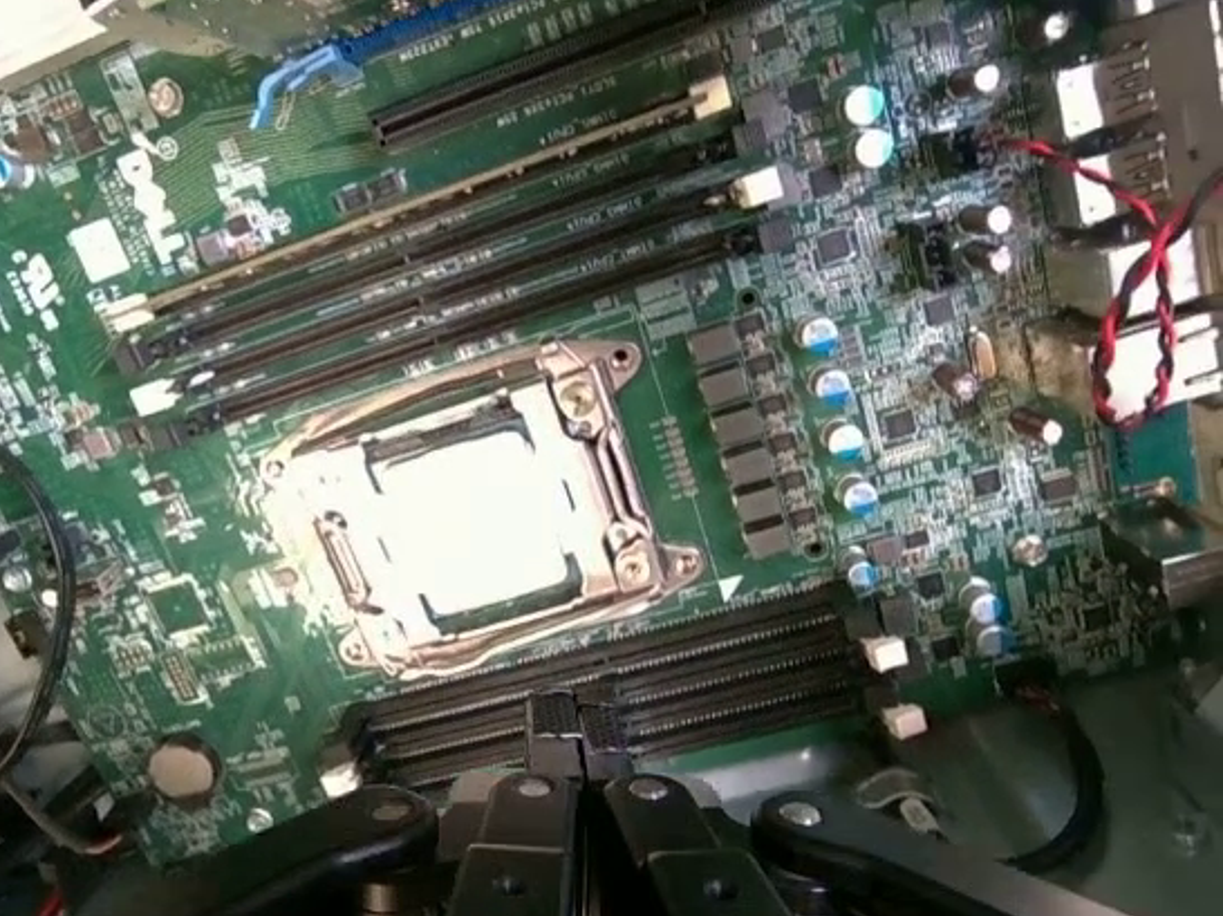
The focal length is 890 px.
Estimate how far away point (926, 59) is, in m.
0.19
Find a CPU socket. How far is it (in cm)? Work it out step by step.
Position in the image: (458, 516)
Edges: (299, 571), (631, 461)
Size in the image = sqrt((631 - 299)^2 + (571 - 461)^2) = 350 px
True size ≈ 9.6 cm
Depth = focal length * true size / size in the image = 890 * 9.6 / 350 = 24.4 cm
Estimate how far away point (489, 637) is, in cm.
24.0
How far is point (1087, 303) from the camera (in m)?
0.18
